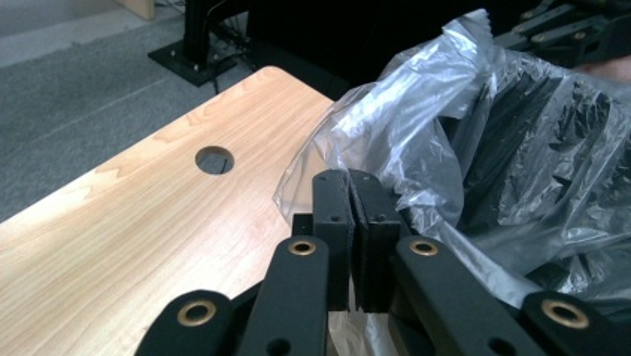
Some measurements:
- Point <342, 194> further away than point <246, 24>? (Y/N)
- N
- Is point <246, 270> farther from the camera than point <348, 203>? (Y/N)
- Y
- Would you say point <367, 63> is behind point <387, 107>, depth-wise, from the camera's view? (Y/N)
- Y
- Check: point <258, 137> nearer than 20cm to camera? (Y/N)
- N
